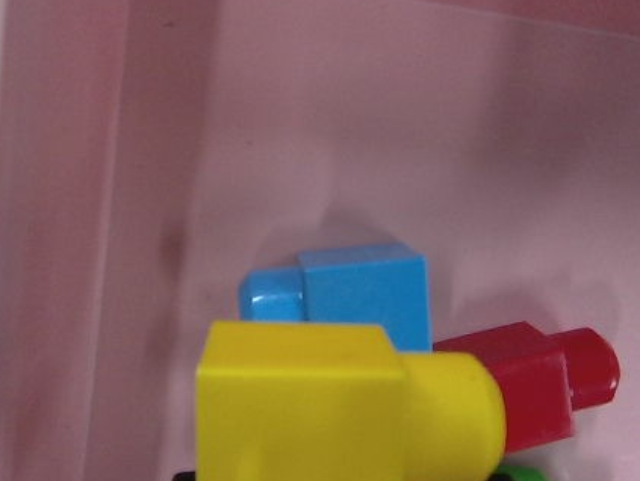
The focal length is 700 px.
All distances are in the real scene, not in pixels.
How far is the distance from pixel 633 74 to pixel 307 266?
139 mm

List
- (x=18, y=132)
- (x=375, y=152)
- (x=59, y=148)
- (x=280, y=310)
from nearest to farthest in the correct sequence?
(x=18, y=132)
(x=59, y=148)
(x=280, y=310)
(x=375, y=152)

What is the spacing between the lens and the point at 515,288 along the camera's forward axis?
0.855 feet

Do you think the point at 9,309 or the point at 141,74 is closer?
the point at 9,309

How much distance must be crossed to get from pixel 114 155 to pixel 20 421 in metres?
0.096

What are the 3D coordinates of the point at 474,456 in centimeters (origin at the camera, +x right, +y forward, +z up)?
(3.0, 13.6, -4.2)

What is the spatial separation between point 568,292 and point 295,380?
170 millimetres

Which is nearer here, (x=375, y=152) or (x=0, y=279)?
(x=0, y=279)

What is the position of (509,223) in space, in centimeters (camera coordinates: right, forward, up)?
(6.8, 25.7, 0.6)

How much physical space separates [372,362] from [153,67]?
0.480ft

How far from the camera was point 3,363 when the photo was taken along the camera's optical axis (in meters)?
0.158

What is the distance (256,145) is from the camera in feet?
0.792

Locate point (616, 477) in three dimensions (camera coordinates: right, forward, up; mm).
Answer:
(116, 276, -92)

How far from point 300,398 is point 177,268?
0.131m

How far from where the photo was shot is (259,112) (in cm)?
24.0

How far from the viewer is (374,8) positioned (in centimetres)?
24.0

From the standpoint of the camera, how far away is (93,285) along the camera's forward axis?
0.775ft

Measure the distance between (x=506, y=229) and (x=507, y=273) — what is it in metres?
0.016

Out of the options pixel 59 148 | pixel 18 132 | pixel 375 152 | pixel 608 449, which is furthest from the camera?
pixel 608 449

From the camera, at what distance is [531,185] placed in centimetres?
25.6

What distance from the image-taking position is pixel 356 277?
0.218 metres

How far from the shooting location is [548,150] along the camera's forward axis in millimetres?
255

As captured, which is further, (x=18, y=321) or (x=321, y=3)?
(x=321, y=3)
